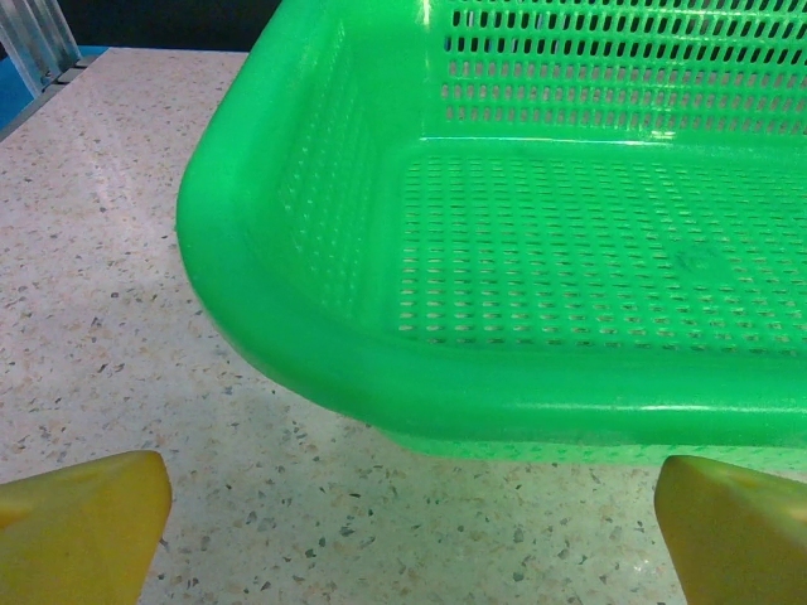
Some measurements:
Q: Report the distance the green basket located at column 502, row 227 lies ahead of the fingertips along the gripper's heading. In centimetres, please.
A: 16.6 cm
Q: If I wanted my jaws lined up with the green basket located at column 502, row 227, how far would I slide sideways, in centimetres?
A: right by 4.4 cm
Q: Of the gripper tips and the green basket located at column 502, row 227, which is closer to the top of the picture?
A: the green basket located at column 502, row 227
